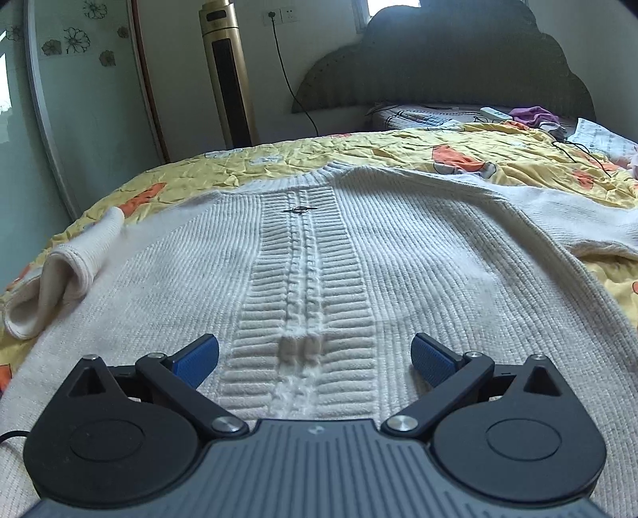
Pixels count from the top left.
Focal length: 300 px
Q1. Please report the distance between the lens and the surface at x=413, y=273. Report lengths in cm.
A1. 21.3 centimeters.

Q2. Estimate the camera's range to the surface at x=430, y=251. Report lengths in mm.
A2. 234 millimeters.

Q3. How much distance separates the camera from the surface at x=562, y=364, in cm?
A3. 12.1 centimeters.

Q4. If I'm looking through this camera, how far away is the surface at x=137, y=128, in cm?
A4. 117.4 centimeters.

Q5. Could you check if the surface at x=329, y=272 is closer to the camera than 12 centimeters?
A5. No.

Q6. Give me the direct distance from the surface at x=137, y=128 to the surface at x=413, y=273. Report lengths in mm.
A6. 1517 millimeters.

